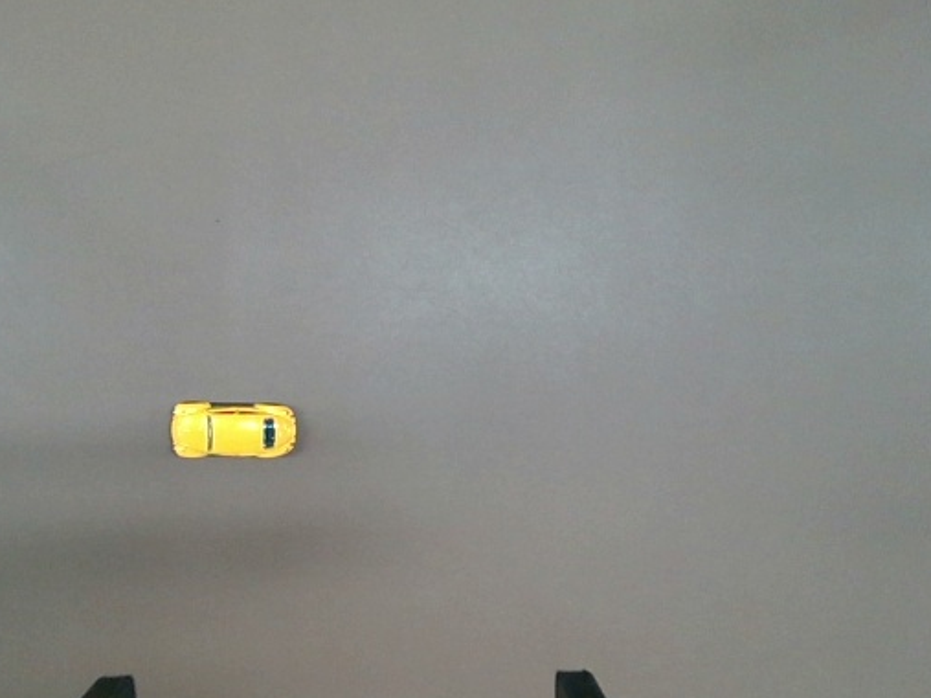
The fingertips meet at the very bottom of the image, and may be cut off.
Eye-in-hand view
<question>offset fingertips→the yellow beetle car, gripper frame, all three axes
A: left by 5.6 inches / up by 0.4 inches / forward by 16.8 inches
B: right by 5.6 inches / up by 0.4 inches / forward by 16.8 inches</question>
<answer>A</answer>
